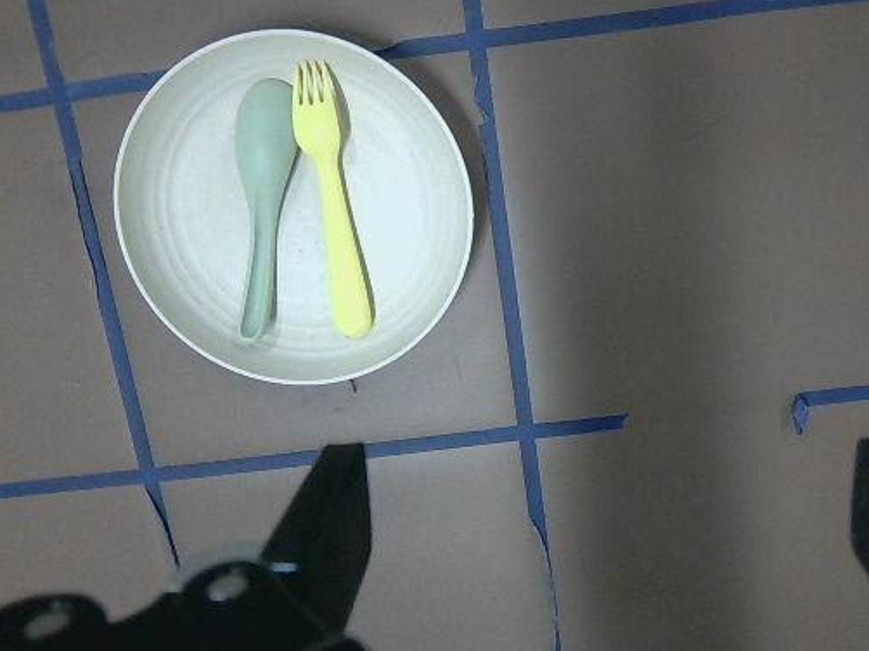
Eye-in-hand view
> In which lateral direction, left or right, does the grey-green spoon located at 265,144 sit relative to the gripper?
left
> In which lateral direction, left or right, does the fork located at 315,89 sit relative to the gripper?
left
> In which lateral direction, left or right, does the plate located at 180,210 sit relative to the gripper?
left
> How far forward, along the gripper's axis, is the fork located at 315,89 from the tips of the jaws (cm)?
30.5
